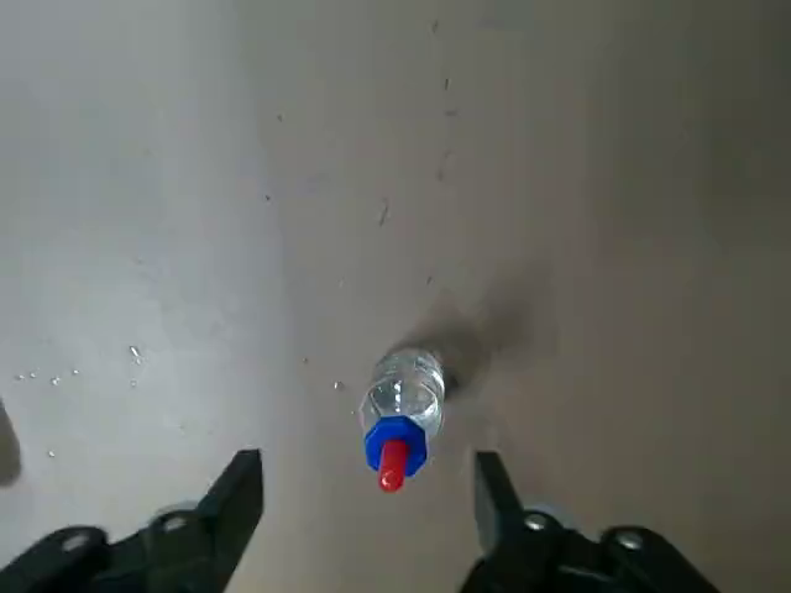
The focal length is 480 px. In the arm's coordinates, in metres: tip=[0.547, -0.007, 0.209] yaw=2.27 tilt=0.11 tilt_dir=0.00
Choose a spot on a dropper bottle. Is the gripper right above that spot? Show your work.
Dropper bottle: pixel (402, 414)
Where the gripper would land: (407, 315)
Error right in the image ≈ 0.002 m
Error up in the image ≈ -0.040 m
Image right, in the arm's axes = (cos(yaw), sin(yaw)) = (cos(2.27), sin(2.27)) = (-0.644, 0.765)
Image up, in the arm's axes = (-sin(yaw), cos(yaw)) = (-0.765, -0.644)
Move = error right * image right + error up * image up = 0.002 * (-0.644, 0.765) + (-0.040) * (-0.765, -0.644) = (0.029, 0.027) m
New position = tip + move = (0.547, -0.007) + (0.029, 0.027) = (0.576, 0.020) m
Distance to move = sqrt(0.029^2 + 0.027^2) = 0.040 m
Lined up (within 0.02 m)? 0.040 >= 0.02, so no
